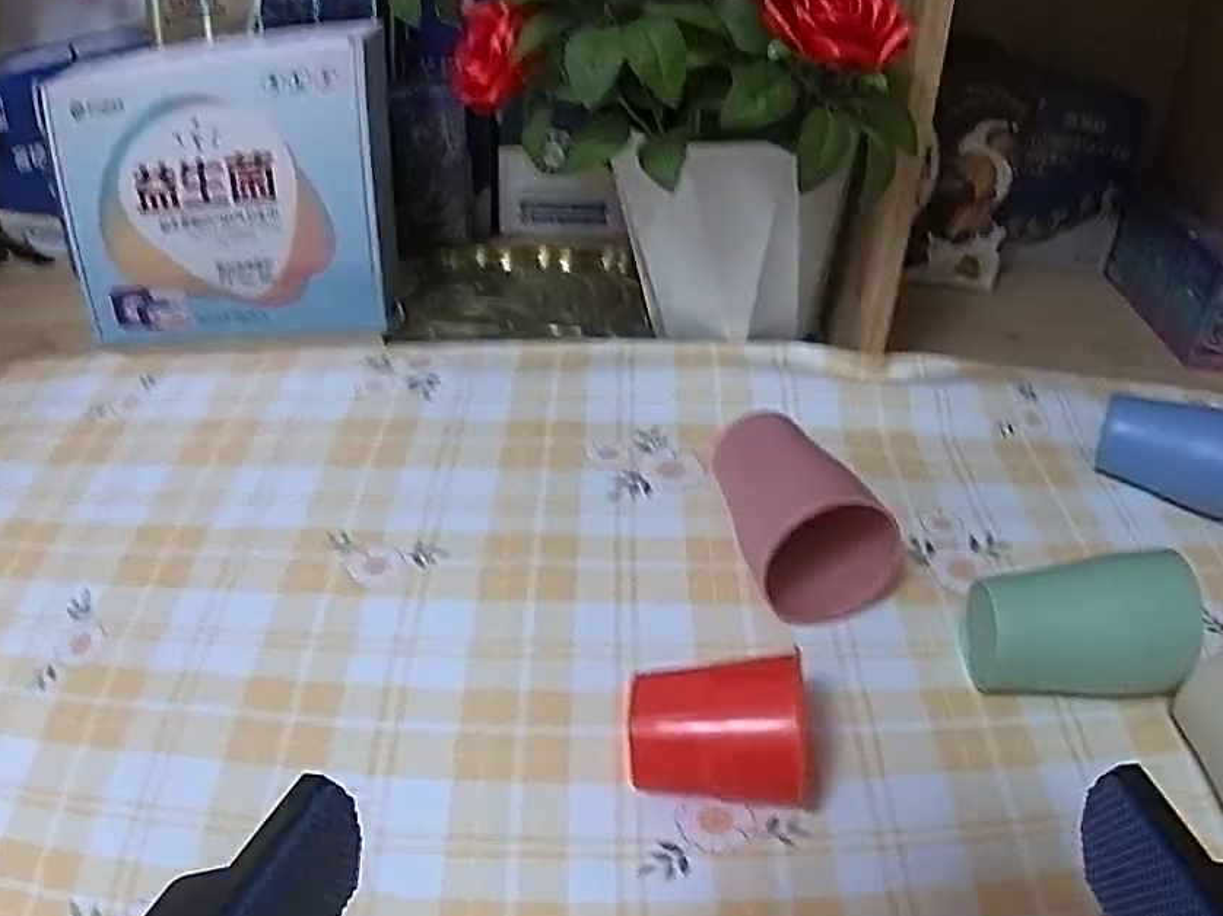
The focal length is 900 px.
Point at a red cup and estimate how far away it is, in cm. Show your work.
Pixel: (724, 731)
Opposite edges: (628, 747), (809, 729)
Size in pixels = sqrt((809 - 628)^2 + (747 - 729)^2) = 182 px
Physical size: about 6.9 cm
Distance from the camera = focal length * physical size / size in pixels = 900 * 6.9 / 182 = 34.1 cm
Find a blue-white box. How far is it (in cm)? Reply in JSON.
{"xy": [222, 178], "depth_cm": 56.2}
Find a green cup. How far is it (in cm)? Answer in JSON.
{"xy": [1105, 626], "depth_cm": 38.4}
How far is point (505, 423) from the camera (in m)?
0.55
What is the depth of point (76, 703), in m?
0.35
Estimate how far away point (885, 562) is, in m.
0.44
